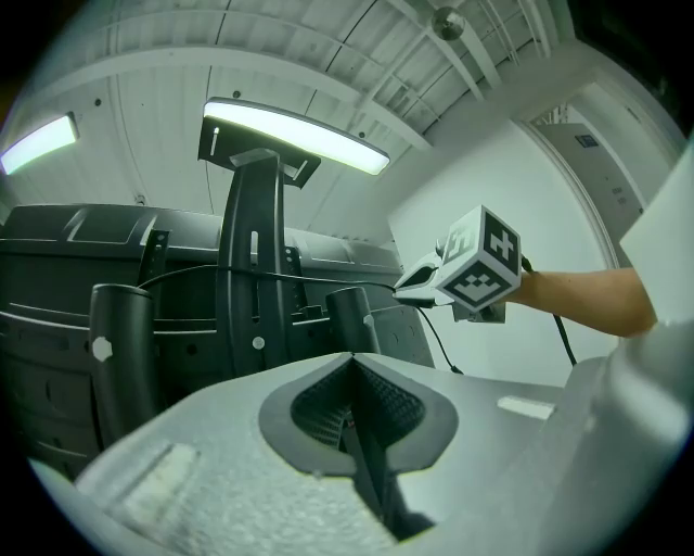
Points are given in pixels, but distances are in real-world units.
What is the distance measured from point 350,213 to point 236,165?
210.1 centimetres

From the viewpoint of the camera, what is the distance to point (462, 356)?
1017 millimetres

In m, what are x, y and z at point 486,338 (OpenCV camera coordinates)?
(0.946, 0.435, 0.884)

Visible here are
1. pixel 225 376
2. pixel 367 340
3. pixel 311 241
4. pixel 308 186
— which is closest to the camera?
pixel 225 376

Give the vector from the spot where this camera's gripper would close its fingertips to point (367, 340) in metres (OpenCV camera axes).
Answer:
(0.012, 0.017, 0.059)

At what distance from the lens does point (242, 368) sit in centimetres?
11.7

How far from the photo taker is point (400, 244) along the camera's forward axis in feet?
4.978

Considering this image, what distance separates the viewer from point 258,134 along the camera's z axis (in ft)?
0.747

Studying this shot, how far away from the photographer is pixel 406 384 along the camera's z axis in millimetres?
61

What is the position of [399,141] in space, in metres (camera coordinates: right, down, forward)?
(0.471, -1.229, 1.223)

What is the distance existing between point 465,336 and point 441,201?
3.439 ft

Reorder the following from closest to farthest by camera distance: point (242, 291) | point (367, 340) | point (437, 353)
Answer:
point (242, 291), point (367, 340), point (437, 353)

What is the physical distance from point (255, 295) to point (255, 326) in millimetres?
31

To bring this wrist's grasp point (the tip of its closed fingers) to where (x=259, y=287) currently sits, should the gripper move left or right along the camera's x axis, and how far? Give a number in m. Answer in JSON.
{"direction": "left", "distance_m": 0.099}

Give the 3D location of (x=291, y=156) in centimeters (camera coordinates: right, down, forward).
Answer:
(-12.3, -25.5, 29.7)

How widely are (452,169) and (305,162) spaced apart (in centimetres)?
127.7

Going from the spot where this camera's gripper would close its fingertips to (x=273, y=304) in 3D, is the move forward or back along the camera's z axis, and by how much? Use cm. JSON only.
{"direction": "forward", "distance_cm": 4.8}

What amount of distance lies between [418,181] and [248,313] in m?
1.617

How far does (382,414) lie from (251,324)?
5.18 inches

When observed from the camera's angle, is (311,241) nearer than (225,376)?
No

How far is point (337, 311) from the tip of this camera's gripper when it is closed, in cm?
7.1

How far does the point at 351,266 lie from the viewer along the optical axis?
0.421 m

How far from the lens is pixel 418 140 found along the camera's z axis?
1058mm

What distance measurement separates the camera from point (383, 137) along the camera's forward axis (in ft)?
3.840

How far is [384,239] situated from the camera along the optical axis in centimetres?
302.3

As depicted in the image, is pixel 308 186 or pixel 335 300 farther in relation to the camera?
pixel 308 186

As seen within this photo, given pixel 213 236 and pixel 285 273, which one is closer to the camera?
pixel 285 273
